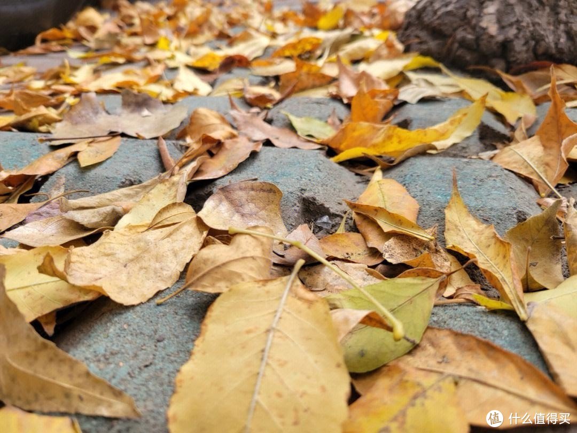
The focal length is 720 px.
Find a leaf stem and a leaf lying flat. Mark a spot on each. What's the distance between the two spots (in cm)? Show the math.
Leaf stem: pixel (336, 270), depth ≈ 27.1 cm
Leaf lying flat: pixel (484, 250), depth ≈ 30.7 cm
Difference across the image ≈ 6.6 cm
Depth difference = 30.7 - 27.1 = 3.6 cm
Straight-line distance = √(difference across the image² + depth difference²) = √(6.6² + 3.6²) = 7.5 cm
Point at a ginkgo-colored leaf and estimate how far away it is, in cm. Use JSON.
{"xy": [402, 137], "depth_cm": 39.8}
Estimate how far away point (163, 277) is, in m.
0.297
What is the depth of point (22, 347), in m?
0.257
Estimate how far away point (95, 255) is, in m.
0.300
